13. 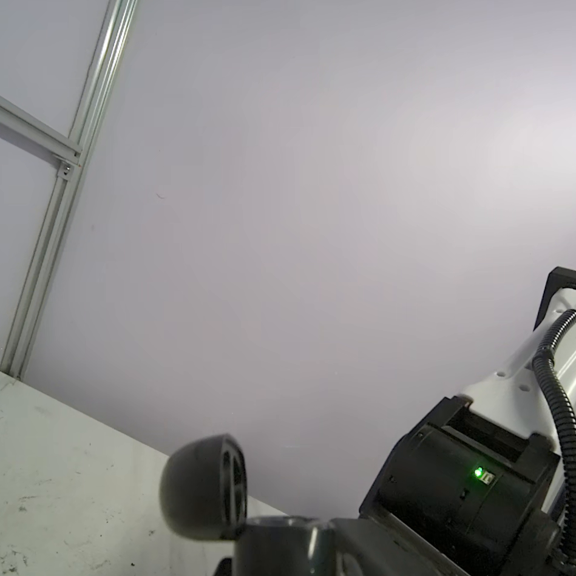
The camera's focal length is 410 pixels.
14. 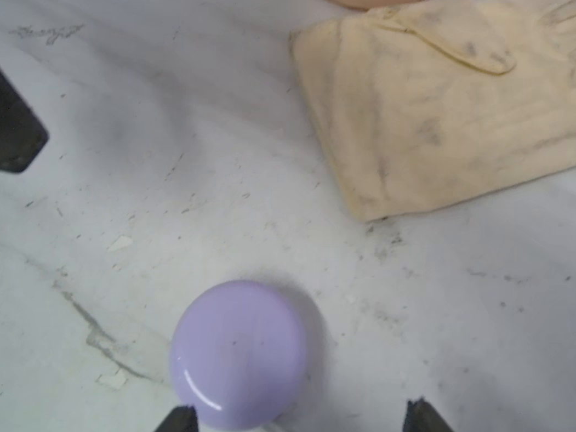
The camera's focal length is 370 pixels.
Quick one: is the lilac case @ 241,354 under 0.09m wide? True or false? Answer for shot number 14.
True.
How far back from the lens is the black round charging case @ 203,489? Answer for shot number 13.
Roughly 0.086m.
